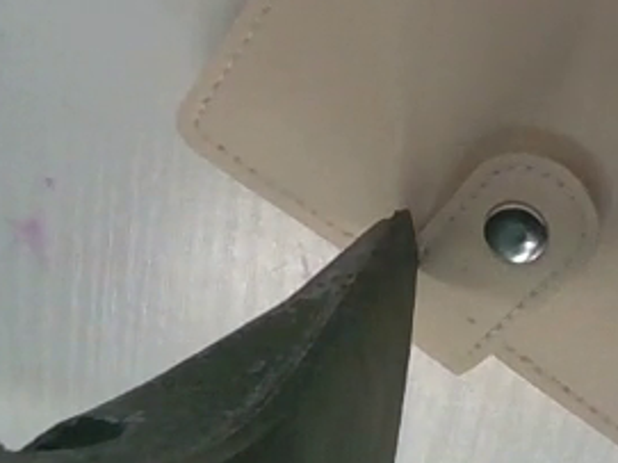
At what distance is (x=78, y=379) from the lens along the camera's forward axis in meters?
0.210

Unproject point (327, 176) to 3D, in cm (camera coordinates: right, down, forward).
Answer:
(0.4, -0.9, 16.5)

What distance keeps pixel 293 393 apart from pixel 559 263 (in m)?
0.081

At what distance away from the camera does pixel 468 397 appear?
18.5 centimetres

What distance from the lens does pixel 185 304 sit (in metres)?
0.195

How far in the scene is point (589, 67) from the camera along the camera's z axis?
14.4cm

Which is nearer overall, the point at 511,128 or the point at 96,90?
the point at 511,128

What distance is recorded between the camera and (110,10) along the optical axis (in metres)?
0.173

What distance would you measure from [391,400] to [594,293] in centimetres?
4.7

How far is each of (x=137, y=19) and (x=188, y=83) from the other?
0.043 ft

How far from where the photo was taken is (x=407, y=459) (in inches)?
7.67

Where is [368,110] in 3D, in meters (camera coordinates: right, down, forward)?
(0.010, -0.019, 0.158)

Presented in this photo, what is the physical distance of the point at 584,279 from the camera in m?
0.159

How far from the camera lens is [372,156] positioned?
161 mm

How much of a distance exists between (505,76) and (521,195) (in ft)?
0.063

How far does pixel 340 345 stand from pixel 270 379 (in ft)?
0.040

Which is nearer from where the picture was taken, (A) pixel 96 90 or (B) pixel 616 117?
(B) pixel 616 117

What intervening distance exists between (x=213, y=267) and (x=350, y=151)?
4.1 cm

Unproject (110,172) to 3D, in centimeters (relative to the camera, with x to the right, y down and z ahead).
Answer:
(-3.4, -1.1, 18.7)

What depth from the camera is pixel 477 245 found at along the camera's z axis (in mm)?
160
